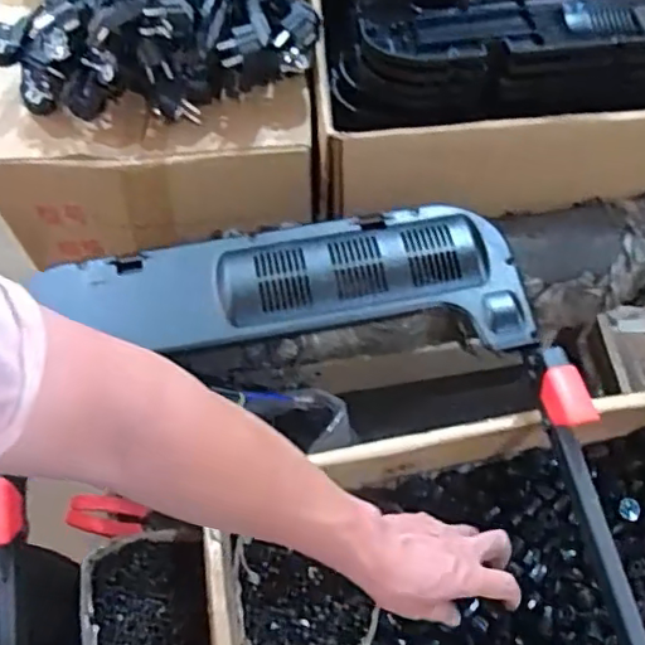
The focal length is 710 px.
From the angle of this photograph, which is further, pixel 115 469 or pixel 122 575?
pixel 122 575

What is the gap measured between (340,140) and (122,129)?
23.7 cm

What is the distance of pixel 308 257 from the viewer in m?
0.70

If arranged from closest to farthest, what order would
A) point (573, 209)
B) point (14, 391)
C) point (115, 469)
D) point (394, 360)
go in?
point (14, 391)
point (115, 469)
point (573, 209)
point (394, 360)

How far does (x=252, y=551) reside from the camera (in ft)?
2.35

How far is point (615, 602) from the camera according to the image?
0.55 metres

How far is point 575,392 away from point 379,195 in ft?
1.05

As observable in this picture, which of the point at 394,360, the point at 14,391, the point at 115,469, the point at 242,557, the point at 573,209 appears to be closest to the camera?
the point at 14,391

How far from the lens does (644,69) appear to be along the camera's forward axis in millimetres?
724

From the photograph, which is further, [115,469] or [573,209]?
[573,209]

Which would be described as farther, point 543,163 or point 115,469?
point 543,163

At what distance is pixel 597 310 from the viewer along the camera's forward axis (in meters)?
0.76

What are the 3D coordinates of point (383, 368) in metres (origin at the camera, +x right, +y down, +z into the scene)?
(0.099, 0.076, 1.137)

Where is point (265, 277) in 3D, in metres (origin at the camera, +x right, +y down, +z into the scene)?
(-0.053, -0.039, 0.686)

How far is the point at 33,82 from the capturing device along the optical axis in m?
0.75

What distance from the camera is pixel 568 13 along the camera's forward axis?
0.79 metres

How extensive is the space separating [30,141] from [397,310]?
1.337 ft

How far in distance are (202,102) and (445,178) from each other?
26.4cm

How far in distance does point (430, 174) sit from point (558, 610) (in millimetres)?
462

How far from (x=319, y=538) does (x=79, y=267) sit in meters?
0.35

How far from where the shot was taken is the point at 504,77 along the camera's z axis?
28.96 inches

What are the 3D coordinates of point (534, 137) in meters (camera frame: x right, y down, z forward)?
(0.211, -0.179, 0.722)

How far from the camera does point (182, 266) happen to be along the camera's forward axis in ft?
2.30
